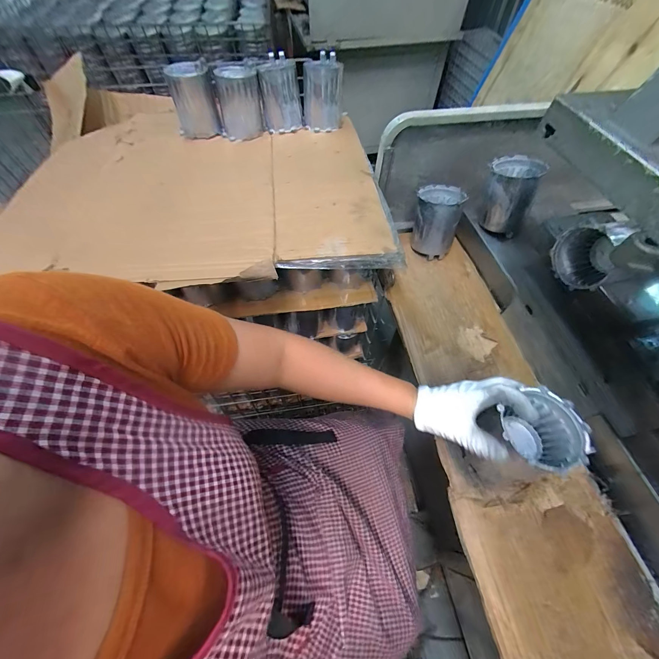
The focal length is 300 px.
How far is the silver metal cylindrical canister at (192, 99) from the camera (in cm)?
65.6
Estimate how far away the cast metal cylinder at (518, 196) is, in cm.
60.6
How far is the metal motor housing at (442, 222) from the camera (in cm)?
64.0
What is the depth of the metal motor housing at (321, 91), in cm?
69.1
